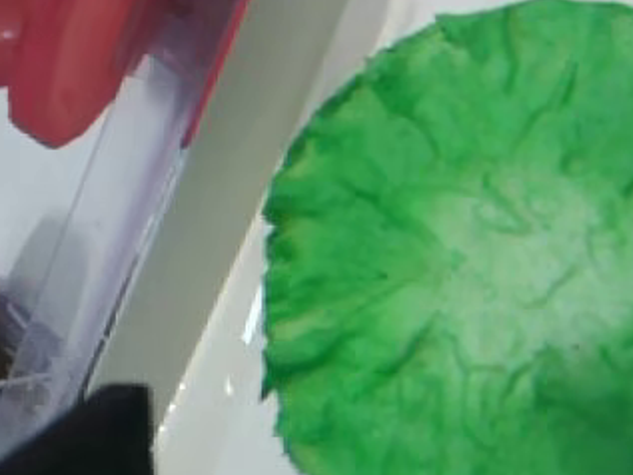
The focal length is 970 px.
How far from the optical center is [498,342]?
7.36 inches

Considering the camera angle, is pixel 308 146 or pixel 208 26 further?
pixel 208 26

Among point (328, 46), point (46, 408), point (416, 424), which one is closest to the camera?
point (416, 424)

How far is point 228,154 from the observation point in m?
0.24

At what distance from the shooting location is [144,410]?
0.12m

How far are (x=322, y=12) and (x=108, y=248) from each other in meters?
0.10

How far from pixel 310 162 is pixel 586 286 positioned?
0.07 m

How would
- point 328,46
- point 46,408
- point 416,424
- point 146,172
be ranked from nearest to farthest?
point 416,424 → point 328,46 → point 146,172 → point 46,408

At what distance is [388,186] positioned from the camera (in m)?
0.20

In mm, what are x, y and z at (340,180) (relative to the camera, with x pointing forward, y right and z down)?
(207, 5, -12)

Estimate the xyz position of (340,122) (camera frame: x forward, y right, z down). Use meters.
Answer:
(0.207, 0.005, -0.024)

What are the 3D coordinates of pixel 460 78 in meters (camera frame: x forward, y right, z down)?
(0.190, 0.028, -0.031)

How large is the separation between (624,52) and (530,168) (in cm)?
2.7

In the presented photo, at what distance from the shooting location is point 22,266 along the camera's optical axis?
30.6 cm

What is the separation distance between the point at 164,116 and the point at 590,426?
147 mm

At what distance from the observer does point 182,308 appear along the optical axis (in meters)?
0.26

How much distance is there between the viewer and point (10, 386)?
0.997 ft

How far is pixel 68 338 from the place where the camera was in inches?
11.51

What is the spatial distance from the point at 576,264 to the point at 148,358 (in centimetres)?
12.5

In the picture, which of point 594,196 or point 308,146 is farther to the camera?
point 308,146

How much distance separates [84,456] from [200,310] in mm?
159

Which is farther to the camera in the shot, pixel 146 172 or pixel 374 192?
pixel 146 172

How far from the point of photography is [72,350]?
290mm
